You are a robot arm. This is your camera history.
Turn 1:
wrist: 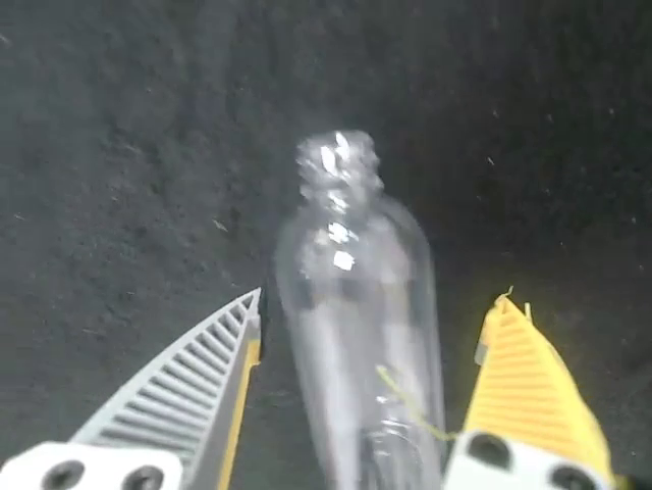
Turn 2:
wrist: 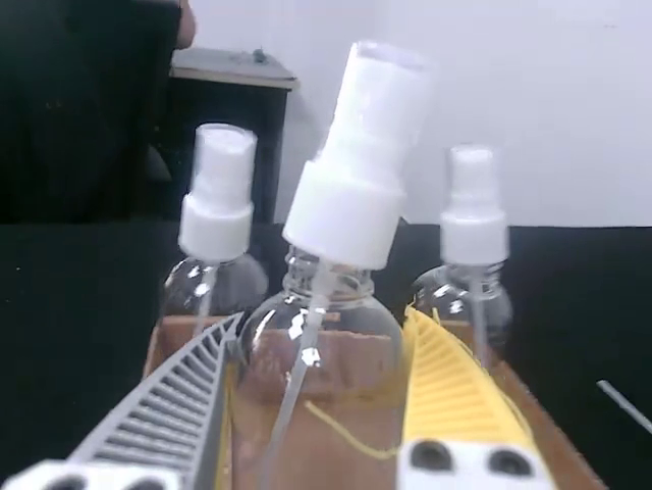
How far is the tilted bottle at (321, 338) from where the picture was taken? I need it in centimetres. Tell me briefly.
Roughly 10.1 centimeters.
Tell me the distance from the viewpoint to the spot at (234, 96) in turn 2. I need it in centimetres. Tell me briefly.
It's about 155.7 centimeters away.
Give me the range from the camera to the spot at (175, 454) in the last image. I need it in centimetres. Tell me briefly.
I'd say 8.0 centimeters.
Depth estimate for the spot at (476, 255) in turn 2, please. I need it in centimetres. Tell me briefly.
The camera is 16.0 centimeters from the spot at (476, 255) in turn 2.
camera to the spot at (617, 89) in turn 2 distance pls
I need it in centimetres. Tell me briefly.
It's about 78.0 centimeters away.
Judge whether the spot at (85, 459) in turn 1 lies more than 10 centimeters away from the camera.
No.
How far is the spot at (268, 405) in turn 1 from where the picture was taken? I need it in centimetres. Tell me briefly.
About 17.7 centimeters from the camera.
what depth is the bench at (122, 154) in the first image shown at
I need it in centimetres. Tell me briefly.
Maybe 14.6 centimeters.
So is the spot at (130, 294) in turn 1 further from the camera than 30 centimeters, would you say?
No.
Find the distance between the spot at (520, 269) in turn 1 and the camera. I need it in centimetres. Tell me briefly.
Somewhere near 14.9 centimeters.
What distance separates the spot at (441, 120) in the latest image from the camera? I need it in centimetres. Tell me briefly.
117.1 centimeters, roughly.
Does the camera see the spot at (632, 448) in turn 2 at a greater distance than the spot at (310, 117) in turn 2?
No.
